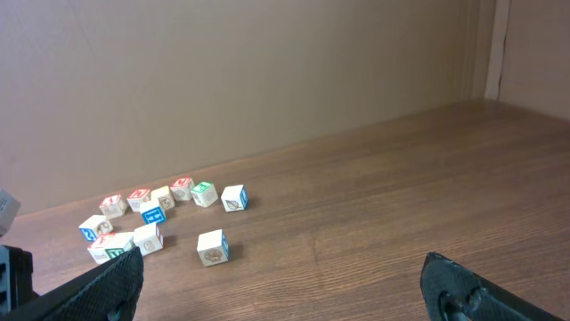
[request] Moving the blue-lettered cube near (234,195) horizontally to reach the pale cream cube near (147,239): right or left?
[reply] left
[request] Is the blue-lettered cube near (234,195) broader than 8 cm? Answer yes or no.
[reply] no
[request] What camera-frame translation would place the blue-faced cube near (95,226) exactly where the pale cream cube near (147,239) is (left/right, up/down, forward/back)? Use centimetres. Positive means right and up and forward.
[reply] +11.0, -0.3, -5.9
